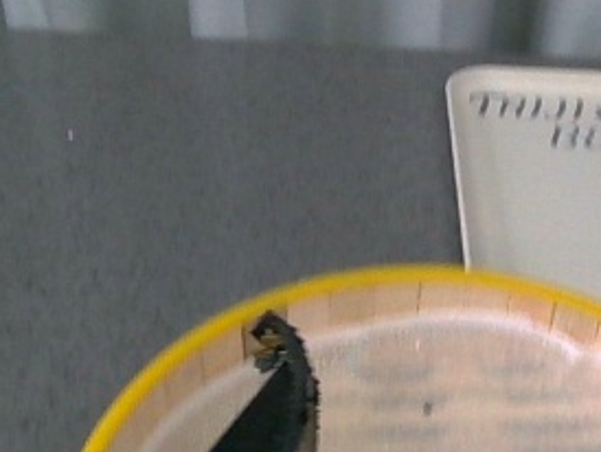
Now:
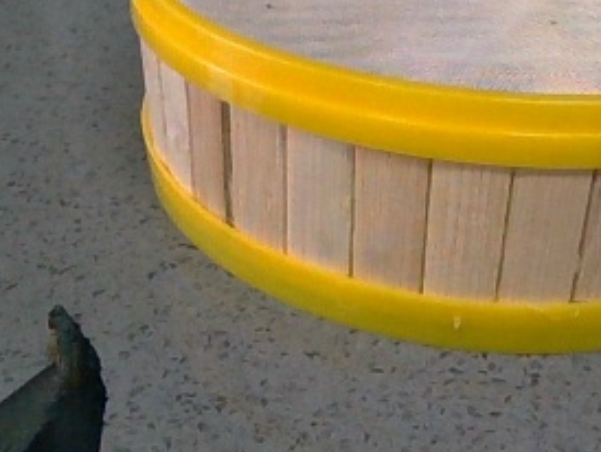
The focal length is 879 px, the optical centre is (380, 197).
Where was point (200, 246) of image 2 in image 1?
out of view
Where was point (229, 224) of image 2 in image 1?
out of view
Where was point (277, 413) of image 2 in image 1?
out of view
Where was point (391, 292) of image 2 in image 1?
out of view
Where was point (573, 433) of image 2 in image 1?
out of view
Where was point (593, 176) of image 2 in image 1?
out of view
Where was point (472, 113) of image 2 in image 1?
out of view
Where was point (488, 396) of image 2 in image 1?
out of view
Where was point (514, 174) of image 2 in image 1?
out of view
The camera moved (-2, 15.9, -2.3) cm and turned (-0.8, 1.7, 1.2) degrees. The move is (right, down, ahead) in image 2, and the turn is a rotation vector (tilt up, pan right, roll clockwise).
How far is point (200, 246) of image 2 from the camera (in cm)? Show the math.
Match in image 1: out of view, so can't triangulate
Depth by eye ~ 23.7 cm
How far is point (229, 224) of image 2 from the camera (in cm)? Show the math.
Match in image 1: out of view, so can't triangulate
Depth by eye ~ 22.3 cm
